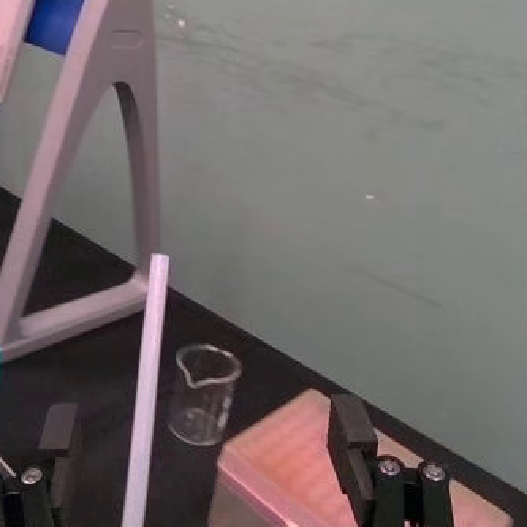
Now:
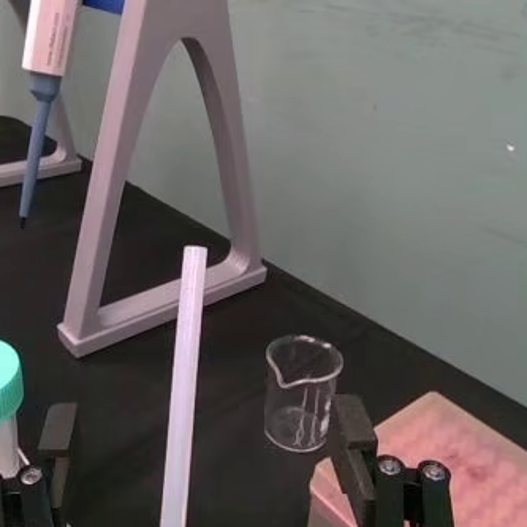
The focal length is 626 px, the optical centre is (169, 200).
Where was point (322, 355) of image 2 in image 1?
[222, 361]
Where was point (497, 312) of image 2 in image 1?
[353, 337]
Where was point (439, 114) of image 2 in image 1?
[313, 163]
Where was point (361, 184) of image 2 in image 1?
[243, 220]
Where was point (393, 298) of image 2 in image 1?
[265, 324]
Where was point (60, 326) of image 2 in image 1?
out of view
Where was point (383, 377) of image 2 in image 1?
[267, 384]
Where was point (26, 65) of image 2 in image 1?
out of view
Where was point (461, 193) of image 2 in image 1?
[328, 233]
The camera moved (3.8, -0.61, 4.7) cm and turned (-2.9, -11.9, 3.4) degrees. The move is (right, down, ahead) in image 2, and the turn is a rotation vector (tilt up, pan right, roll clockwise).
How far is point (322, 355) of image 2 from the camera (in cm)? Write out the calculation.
In image 1: (222, 361)
Lens distortion: small
Corrected for the turn = (222, 361) rotated by (2.9, 11.9, -3.4) degrees = (365, 326)
Parallax in x = 365 - 322 = 43 px
Pixels from centre = 365 - 169 = 196 px
Depth = (focal length * move right - pixels from centre * move ahead) / parallax = (626 * 3.8 - 196 * 4.7) / 43 = (2378.8 - 921.2) / 43 = 1457.6 / 43 = 33.9 cm
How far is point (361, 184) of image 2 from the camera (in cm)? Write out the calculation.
In image 1: (243, 220)
Lens distortion: small
Corrected for the turn = (243, 220) rotated by (2.9, 11.9, -3.4) degrees = (380, 180)
Parallax in x = 380 - 361 = 19 px
Pixels from centre = 380 - 169 = 211 px
Depth = (focal length * move right - pixels from centre * move ahead) / parallax = (626 * 3.8 - 211 * 4.7) / 19 = (2378.8 - 991.7) / 19 = 1387.1 / 19 = 73.0 cm
